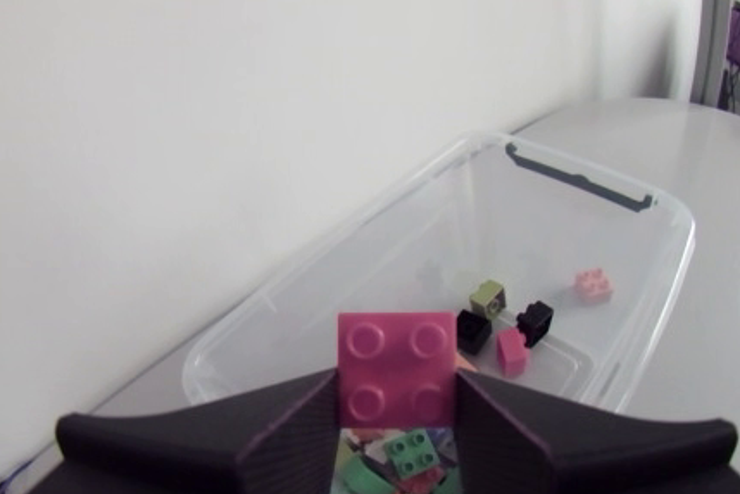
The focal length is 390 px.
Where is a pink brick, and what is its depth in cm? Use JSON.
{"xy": [399, 346], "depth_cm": 10.0}
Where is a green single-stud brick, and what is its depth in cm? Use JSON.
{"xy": [487, 299], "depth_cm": 36.1}
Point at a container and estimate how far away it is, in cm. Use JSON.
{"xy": [513, 215], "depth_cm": 31.9}
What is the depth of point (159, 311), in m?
0.411
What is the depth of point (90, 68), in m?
0.236
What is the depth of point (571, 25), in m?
0.587
